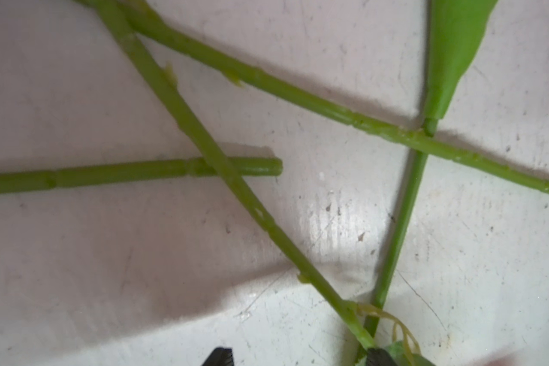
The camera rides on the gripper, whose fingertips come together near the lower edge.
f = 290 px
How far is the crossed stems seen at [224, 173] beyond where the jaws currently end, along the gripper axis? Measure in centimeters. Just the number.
2.0
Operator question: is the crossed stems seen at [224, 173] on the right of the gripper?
no
